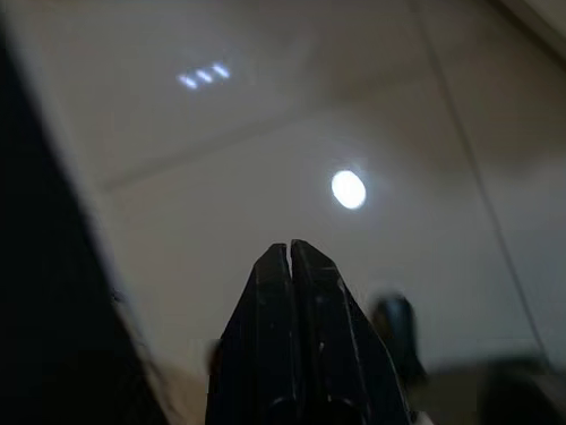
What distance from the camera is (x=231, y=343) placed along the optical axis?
0.076m

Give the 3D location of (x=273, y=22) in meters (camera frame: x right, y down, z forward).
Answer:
(-0.019, -0.360, 0.853)

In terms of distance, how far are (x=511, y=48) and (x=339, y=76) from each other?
0.366 m

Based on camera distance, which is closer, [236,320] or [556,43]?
[236,320]

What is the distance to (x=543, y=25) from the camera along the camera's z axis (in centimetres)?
94.3

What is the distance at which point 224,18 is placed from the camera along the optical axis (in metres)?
0.842

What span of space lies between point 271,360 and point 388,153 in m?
0.813

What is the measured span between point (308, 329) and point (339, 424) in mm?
15

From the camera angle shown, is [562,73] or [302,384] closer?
[302,384]

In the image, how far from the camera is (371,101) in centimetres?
85.7

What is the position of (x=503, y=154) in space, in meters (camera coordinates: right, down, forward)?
(0.422, -0.111, 0.886)

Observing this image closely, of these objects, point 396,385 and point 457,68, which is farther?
point 457,68

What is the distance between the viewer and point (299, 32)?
33.73 inches

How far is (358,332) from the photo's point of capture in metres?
0.077

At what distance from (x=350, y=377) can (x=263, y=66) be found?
2.714ft

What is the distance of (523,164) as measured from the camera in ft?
2.930

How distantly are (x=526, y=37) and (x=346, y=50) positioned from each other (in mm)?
386

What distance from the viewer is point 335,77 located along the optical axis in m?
0.854

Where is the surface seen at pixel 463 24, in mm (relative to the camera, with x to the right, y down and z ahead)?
(354, -369, 901)

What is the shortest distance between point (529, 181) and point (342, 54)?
1.424ft

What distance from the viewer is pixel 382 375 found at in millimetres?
70
